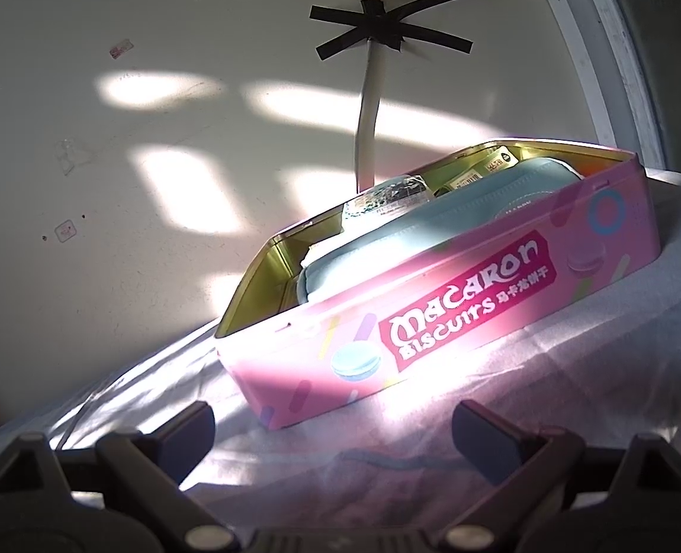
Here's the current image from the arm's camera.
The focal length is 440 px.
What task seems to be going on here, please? The gripper seems to be approaching an open container of items, perhaps to pick something up, though the exact task isn't clear.
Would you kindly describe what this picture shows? Two dark gripper fingers are in front of an open pink tin holding a pale blue case and other small items, set on a light cloth by a pale wall with patches of sunlight.
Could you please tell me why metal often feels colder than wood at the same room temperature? Metal conducts heat away from your skin faster than wood does, so it feels colder.
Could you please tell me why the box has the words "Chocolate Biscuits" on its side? Actually, the label on the box reads "Macaron Biscuits" rather than "Chocolate Biscuits".
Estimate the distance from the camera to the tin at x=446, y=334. 10.0 in.
